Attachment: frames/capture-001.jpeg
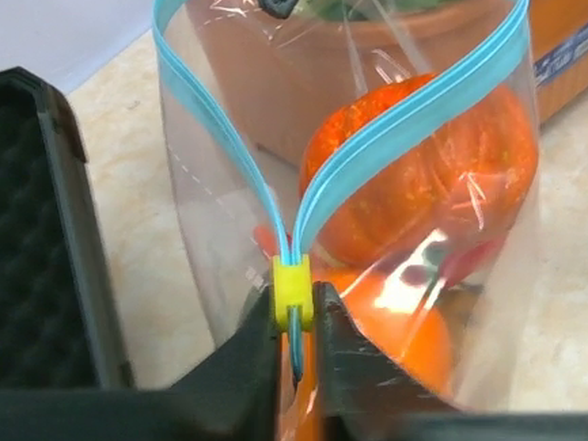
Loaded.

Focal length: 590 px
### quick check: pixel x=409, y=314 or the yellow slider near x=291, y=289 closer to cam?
The yellow slider near x=291, y=289.

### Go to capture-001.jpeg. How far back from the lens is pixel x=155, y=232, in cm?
47.9 cm.

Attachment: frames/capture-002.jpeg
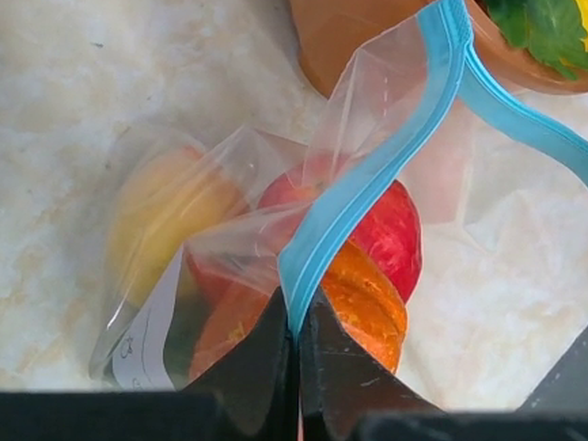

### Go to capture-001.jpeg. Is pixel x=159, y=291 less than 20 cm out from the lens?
No.

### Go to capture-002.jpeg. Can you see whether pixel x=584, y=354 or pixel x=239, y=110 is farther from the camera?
Pixel x=584, y=354.

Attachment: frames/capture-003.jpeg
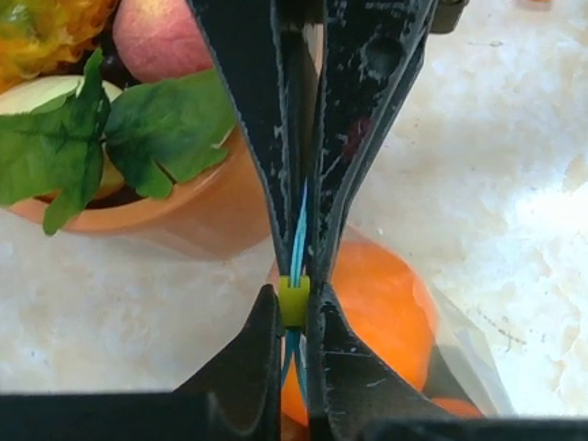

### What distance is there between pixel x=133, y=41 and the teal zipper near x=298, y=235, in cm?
22.3 cm.

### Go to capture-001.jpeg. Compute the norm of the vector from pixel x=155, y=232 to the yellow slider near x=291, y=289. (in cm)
36.8 cm.

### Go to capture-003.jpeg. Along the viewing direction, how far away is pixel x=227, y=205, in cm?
27.2 cm.

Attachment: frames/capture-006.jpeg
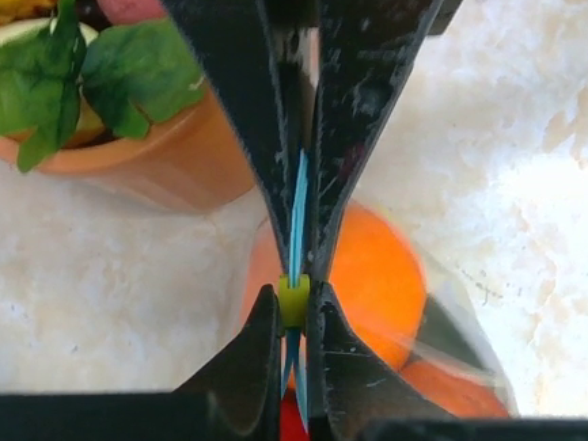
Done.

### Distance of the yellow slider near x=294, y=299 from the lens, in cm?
13.3 cm.

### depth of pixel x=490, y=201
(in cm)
37.0 cm.

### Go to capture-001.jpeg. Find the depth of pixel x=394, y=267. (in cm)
16.5 cm.

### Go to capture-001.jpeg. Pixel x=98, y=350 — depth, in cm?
28.5 cm.

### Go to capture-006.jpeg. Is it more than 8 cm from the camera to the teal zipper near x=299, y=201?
Yes.

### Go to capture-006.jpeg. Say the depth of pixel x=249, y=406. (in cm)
7.5 cm.

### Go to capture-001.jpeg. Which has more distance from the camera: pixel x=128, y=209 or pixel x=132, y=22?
Pixel x=132, y=22.

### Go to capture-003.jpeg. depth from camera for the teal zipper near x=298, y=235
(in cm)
14.0 cm.

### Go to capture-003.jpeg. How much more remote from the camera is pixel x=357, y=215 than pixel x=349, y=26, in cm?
28.7 cm.

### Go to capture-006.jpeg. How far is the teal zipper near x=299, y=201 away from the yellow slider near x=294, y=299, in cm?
2.5 cm.

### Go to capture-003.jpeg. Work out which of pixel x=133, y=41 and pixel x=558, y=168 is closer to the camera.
Pixel x=133, y=41.

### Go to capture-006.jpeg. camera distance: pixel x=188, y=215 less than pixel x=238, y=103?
No.

